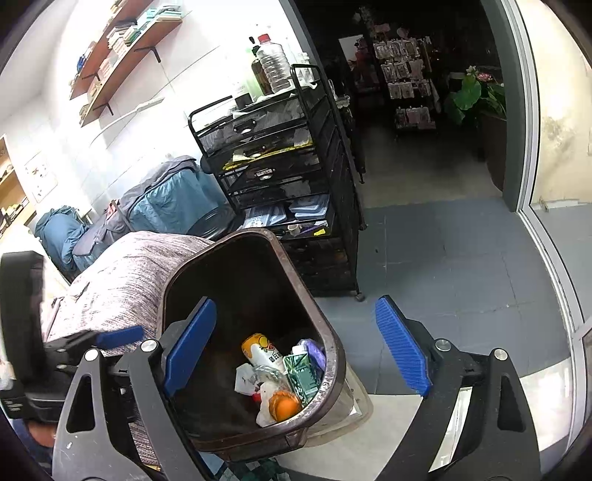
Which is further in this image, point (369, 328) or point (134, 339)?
point (369, 328)

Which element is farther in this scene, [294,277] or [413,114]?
[413,114]

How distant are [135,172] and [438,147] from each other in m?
2.701

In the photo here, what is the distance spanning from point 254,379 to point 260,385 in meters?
0.017

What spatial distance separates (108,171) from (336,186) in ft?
7.026

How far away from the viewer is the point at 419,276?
2.927 ft

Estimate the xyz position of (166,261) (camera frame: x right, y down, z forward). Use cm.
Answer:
(-24.1, 3.9, 37.0)

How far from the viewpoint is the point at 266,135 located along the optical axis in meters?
0.540

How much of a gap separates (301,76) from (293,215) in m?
0.417

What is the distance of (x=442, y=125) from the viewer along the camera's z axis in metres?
1.993

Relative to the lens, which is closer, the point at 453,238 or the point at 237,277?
the point at 237,277

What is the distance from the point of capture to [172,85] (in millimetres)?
904

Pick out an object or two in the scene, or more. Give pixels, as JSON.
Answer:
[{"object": "black mesh drawer cart", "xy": [281, 174]}]

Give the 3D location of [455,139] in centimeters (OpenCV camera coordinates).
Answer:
(163.9, -103.7, 176.6)

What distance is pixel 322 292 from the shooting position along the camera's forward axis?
1.006 metres

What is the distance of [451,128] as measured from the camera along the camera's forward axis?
2004 millimetres

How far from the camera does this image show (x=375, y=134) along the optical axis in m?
2.419

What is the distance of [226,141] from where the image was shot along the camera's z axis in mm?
577
